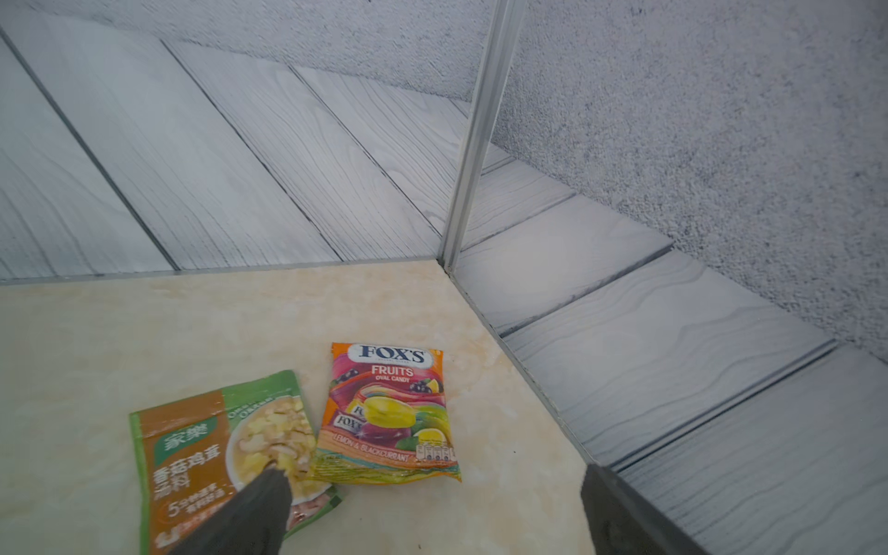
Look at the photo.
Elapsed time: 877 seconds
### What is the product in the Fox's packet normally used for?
It is candy, normally eaten as a sweet treat.

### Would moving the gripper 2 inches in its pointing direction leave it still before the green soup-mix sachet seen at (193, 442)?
yes

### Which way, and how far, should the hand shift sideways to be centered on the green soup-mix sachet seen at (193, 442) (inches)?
left by 7.8 inches

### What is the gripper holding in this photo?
Nothing visible

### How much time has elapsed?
877 seconds

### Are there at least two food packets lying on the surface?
Yes, two food packets are lying on the surface.

